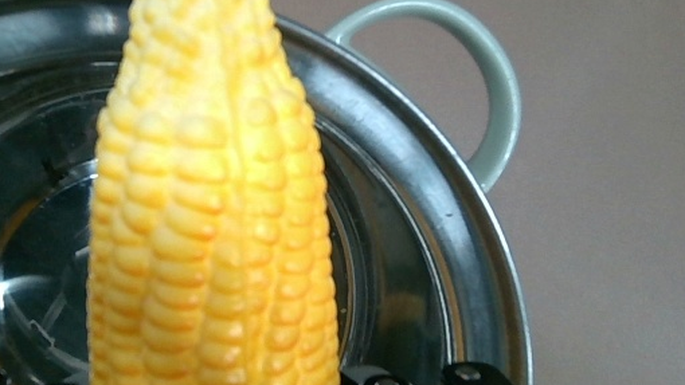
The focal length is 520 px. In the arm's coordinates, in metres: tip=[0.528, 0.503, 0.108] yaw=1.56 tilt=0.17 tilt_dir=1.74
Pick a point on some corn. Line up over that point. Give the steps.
Corn: pixel (208, 223)
Going straight down, the gripper lands at: (214, 243)
Gap right in the image ≈ -0.012 m
Gap up in the image ≈ 0.053 m
Image right, in the arm's axes = (cos(yaw), sin(yaw)) = (cos(1.56), sin(1.56)) = (0.011, 1.000)
Image up, in the arm's axes = (-sin(yaw), cos(yaw)) = (-1.000, 0.011)
Move = gap right × image right + gap up × image up = -0.012 × (0.011, 1.000) + 0.053 × (-1.000, 0.011) = (-0.053, -0.011) m
Target = tip + move = (0.528, 0.503) + (-0.053, -0.011) = (0.475, 0.492) m
Distance to move = √((-0.053)² + (-0.011)²) = 0.054 m
Lined up before the move (within 0.02 m)? 0.054 ≥ 0.02, so no
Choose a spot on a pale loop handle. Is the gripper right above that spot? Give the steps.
Pale loop handle: pixel (498, 77)
Going straight down, the gripper lands at: (214, 243)
Gap right in the image ≈ 0.079 m
Gap up in the image ≈ 0.080 m
Image right, in the arm's axes = (cos(yaw), sin(yaw)) = (cos(1.56), sin(1.56)) = (0.011, 1.000)
Image up, in the arm's axes = (-sin(yaw), cos(yaw)) = (-1.000, 0.011)
Move = gap right × image right + gap up × image up = 0.079 × (0.011, 1.000) + 0.080 × (-1.000, 0.011) = (-0.079, 0.080) m
Target = tip + move = (0.528, 0.503) + (-0.079, 0.080) = (0.449, 0.583) m
Distance to move = √((-0.079)² + 0.080²) = 0.112 m
Lined up (within 0.02 m)? 0.112 ≥ 0.02, so no
